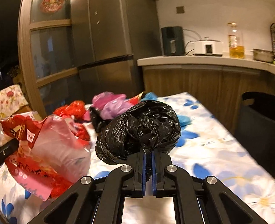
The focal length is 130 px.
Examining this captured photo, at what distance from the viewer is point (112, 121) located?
0.14 meters

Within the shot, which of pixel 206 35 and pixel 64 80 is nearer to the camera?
pixel 206 35

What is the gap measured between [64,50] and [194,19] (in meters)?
1.46

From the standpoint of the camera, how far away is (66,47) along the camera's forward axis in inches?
45.95

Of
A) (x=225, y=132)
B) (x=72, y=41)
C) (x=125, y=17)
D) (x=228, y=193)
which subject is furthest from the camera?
(x=72, y=41)

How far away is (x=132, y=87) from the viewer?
0.98 m

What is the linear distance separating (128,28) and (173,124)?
3.129 ft

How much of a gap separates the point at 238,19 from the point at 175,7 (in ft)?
2.34

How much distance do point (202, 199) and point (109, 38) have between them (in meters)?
1.06

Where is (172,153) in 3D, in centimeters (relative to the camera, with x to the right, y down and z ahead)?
(6.7, 8.3, 23.9)

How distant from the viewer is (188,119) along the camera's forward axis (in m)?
0.33

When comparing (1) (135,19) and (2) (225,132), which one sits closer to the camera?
(2) (225,132)

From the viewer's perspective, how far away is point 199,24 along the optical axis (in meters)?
1.02

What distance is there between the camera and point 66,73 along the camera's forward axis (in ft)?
3.96

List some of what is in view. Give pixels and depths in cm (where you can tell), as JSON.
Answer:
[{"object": "crumpled black plastic bag", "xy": [141, 127], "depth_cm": 12.3}, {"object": "blue scrap", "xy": [184, 120], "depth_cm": 32.4}, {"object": "dark round bin", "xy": [270, 127]}, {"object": "curved kitchen counter", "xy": [213, 61], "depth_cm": 68.7}, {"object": "pink-purple bag", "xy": [109, 103], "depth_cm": 32.9}, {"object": "glass-door cabinet", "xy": [48, 40]}]

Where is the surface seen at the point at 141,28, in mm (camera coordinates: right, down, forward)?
(22, -730, 965)

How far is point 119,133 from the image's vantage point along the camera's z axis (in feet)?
0.42

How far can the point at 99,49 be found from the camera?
0.97m
